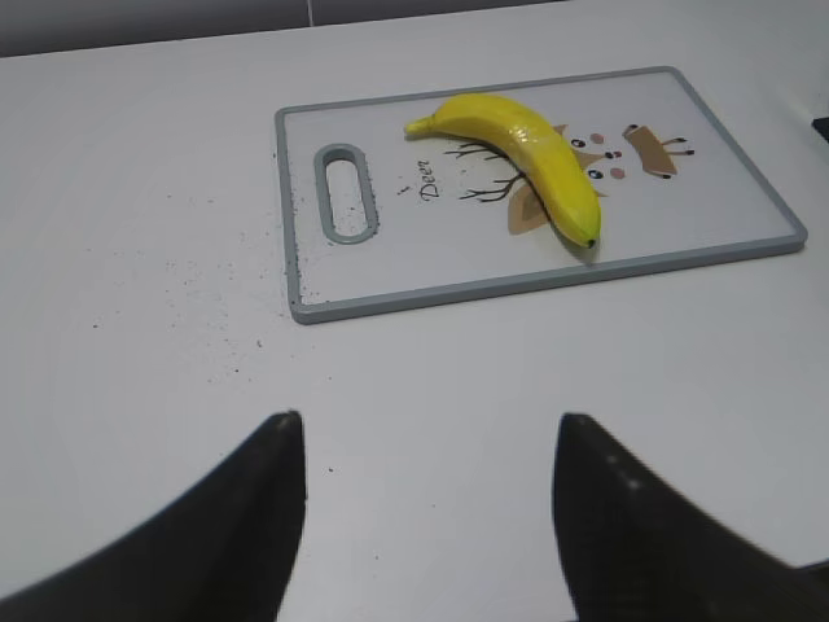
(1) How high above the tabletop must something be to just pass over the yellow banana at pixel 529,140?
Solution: ~4 centimeters
